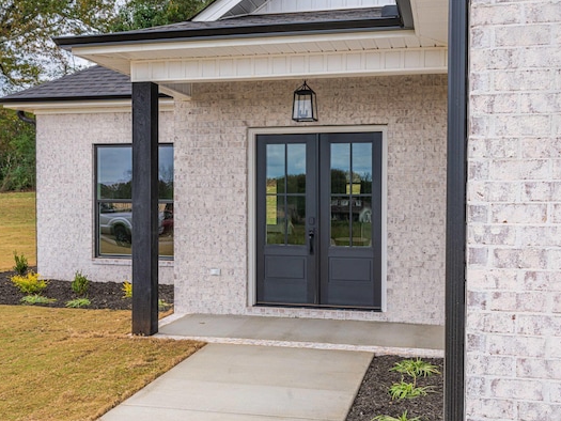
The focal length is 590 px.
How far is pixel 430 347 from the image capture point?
5.91 m

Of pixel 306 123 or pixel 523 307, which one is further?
pixel 306 123

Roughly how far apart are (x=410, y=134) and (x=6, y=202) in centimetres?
1853

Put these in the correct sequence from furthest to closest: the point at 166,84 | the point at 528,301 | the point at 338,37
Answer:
the point at 166,84 → the point at 338,37 → the point at 528,301

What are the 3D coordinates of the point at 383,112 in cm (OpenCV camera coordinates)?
(121, -116, 694)

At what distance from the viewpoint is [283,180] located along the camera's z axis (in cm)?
745

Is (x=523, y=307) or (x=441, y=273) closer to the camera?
(x=523, y=307)

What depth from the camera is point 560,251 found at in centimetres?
212

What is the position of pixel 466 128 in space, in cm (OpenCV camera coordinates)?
(70, -31, 221)

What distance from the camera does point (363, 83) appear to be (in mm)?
6997

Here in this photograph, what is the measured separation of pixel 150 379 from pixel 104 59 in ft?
11.1

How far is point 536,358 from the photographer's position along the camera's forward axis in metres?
2.14

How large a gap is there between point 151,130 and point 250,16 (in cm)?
257

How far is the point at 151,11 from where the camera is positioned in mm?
14015

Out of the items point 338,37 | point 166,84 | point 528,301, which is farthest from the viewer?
point 166,84

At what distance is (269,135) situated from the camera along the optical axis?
24.4 feet

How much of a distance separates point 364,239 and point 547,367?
5.04 m

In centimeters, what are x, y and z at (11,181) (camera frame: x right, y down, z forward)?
(-1038, -114, 2319)

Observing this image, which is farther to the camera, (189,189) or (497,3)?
(189,189)

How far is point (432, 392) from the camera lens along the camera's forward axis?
15.3 ft

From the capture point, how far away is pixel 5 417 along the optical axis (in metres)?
4.24

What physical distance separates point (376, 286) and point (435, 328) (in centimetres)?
85

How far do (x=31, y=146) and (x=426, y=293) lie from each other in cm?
2043
